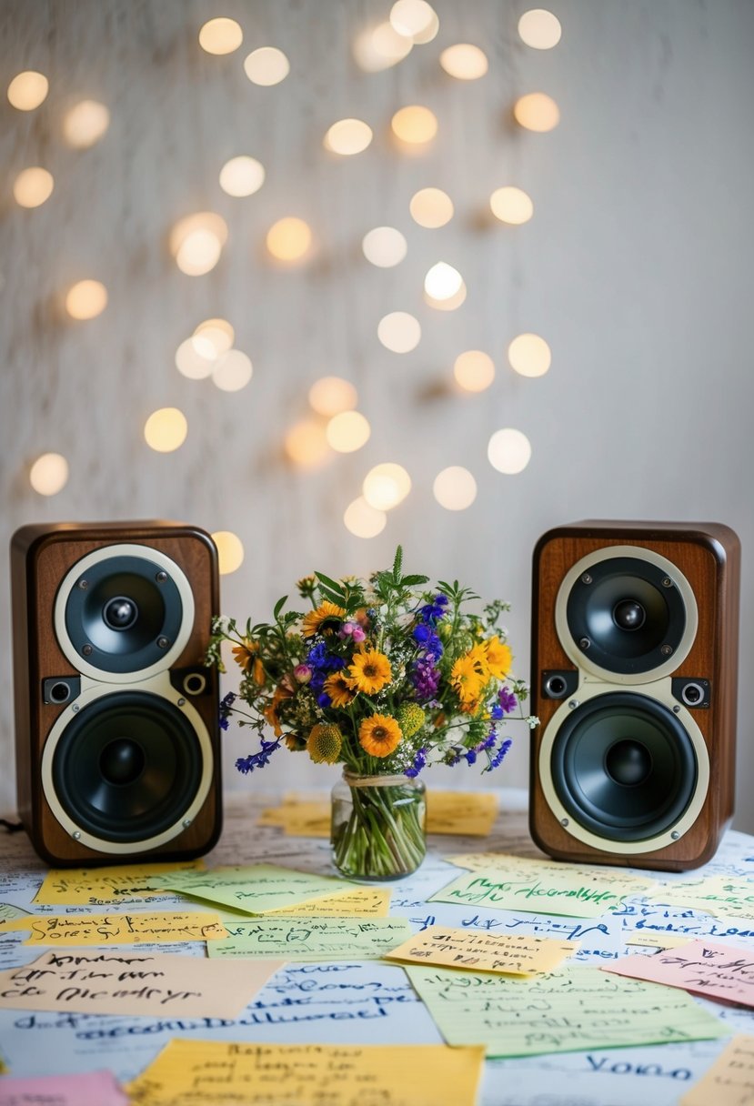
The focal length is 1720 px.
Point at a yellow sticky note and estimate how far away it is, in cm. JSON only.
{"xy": [121, 928], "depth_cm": 117.1}
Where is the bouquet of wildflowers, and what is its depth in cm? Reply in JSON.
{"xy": [376, 691], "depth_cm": 121.9}
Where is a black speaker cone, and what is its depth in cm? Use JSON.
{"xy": [127, 767], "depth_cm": 130.1}
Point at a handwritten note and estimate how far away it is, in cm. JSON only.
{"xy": [557, 1011], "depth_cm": 105.1}
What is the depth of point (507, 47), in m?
1.480
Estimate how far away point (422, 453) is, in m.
1.512
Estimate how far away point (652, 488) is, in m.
1.502
